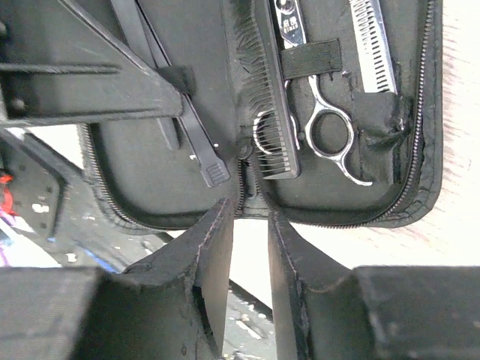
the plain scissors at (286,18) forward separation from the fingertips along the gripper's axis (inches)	3
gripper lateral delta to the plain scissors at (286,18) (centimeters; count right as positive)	2
